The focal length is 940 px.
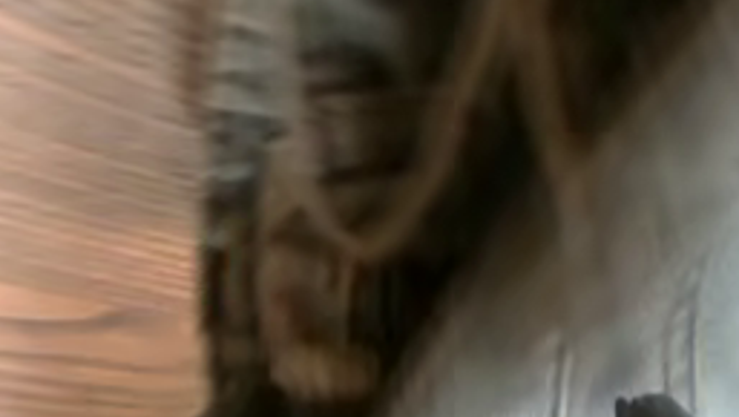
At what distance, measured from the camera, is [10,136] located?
175mm

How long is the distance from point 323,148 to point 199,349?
0.075m

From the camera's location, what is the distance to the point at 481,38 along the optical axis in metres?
0.162

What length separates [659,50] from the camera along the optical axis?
0.162 metres

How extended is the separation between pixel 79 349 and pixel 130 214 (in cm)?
4.9

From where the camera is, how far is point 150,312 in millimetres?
223

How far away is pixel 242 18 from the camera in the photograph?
163 mm

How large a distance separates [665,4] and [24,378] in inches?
6.71

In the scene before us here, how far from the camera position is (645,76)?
164 mm

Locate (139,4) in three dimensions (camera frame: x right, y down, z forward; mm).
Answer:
(-38, -34, 158)

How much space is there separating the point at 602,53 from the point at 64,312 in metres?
0.132

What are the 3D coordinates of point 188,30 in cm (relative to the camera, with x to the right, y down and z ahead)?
(-3.1, -3.1, 16.3)

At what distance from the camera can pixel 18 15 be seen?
6.12 inches

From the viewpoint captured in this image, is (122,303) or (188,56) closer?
(188,56)

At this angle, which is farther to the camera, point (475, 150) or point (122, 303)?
point (122, 303)

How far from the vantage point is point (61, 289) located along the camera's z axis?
21.1cm

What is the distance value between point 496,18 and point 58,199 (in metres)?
0.093

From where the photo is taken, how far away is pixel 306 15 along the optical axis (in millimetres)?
165

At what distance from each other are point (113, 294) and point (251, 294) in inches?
1.22

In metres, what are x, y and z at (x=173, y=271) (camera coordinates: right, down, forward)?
(-0.042, 0.013, 0.214)
